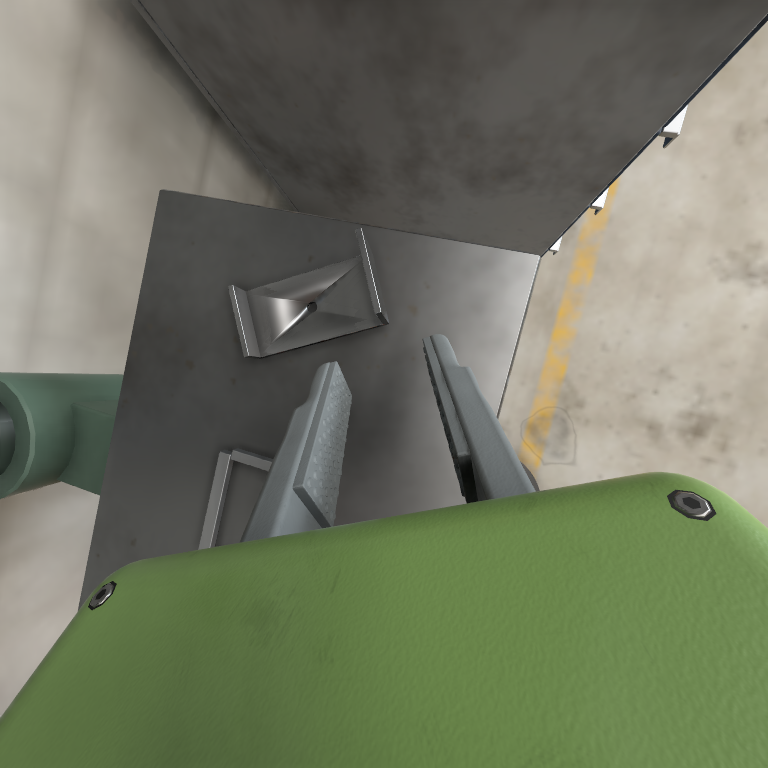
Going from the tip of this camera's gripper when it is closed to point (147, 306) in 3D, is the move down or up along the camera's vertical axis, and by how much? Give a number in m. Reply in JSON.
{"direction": "up", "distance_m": 0.047}

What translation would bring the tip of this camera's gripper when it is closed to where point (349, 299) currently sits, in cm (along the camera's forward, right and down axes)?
(4.7, -2.4, -4.4)

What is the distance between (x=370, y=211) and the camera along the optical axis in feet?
2.249

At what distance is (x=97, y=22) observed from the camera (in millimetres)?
371

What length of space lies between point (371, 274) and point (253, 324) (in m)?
0.100

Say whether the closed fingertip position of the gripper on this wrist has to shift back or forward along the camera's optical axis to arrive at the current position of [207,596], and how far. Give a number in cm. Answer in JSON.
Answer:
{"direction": "back", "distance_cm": 10.1}

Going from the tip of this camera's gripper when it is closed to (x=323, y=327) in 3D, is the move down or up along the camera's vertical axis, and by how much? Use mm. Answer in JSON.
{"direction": "up", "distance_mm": 26}

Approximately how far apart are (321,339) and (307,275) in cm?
4.6

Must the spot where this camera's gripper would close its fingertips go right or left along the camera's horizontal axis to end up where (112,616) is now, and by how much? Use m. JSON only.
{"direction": "left", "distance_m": 0.045}

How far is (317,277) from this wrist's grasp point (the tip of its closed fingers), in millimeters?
92

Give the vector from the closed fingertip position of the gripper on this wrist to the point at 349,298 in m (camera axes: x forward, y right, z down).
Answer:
(0.047, -0.024, -0.045)

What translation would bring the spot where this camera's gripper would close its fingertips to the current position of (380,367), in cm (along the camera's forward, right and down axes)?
(4.9, -0.3, 0.2)

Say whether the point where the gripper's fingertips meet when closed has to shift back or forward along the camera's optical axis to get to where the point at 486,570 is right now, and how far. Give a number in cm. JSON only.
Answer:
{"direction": "back", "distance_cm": 10.9}

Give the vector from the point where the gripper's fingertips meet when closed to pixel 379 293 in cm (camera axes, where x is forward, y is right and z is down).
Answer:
(2.7, -0.3, -4.2)

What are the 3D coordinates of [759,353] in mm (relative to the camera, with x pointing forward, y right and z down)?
(936, 1256, -102)

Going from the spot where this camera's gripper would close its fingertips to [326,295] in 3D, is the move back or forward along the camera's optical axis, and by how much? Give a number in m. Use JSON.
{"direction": "forward", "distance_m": 0.049}

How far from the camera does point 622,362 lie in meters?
0.997

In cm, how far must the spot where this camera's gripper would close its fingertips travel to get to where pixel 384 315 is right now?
3.8

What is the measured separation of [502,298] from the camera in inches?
7.15

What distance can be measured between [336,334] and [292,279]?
51 mm
